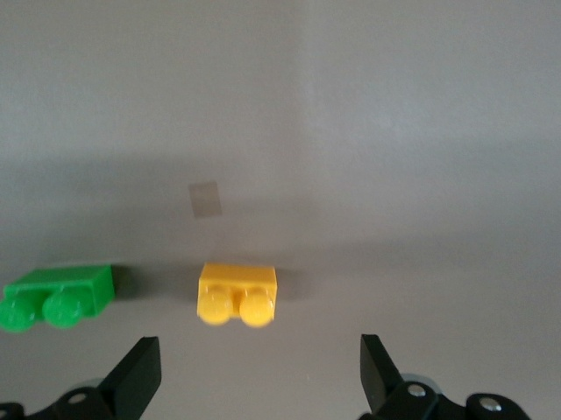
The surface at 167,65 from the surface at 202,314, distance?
7.7 inches
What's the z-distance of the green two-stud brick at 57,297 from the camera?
9.7 inches
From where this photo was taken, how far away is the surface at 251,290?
10.7 inches
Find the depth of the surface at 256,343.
12.7 inches
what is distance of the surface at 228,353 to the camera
12.7 inches
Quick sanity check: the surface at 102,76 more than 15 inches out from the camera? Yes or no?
No
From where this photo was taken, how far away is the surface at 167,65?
10.4 inches
